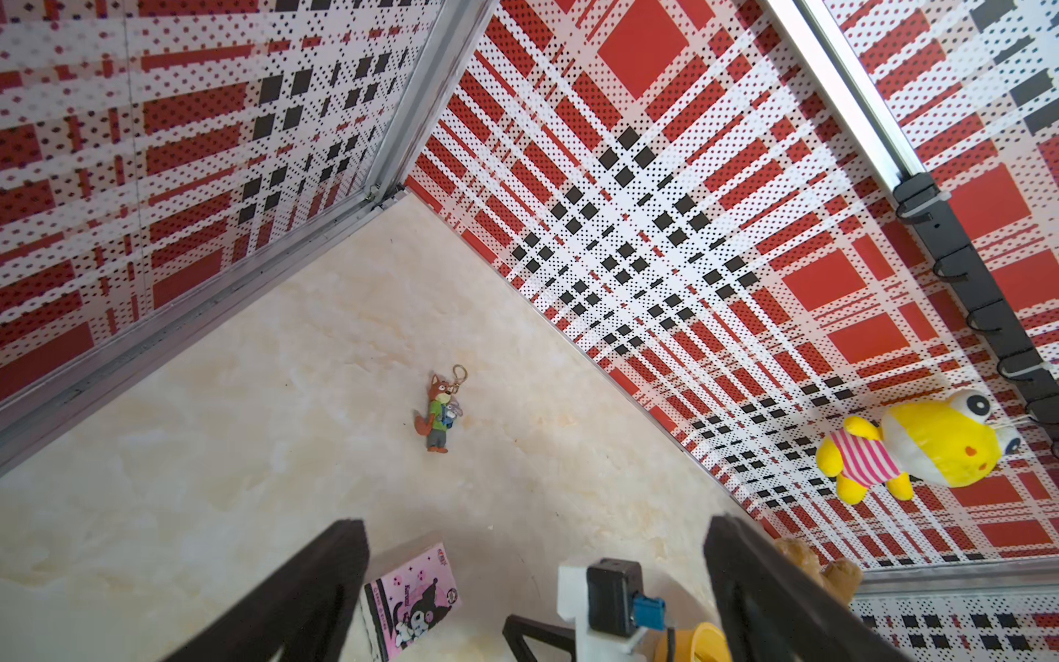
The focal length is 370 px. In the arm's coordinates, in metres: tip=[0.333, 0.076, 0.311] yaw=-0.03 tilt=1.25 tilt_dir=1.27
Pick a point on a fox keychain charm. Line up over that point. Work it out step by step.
Fox keychain charm: at (443, 410)
Going straight down, the gripper lands at: (285, 611)
Error right in the image: about 0.090 m
Error up in the image: about 0.176 m
Image right, in the arm's axes = (cos(yaw), sin(yaw)) = (cos(-0.03), sin(-0.03)) = (1.000, -0.030)
Image up, in the arm's axes = (-sin(yaw), cos(yaw)) = (0.030, 1.000)
Move = error right * image right + error up * image up = 0.090 * (1.000, -0.030) + 0.176 * (0.030, 1.000) = (0.095, 0.173) m
New position = tip + move = (0.333, 0.076) + (0.095, 0.173) = (0.428, 0.249) m
Distance to move = sqrt(0.095^2 + 0.173^2) = 0.197 m
Lined up to begin with (within 0.02 m)? 0.197 >= 0.02, so no
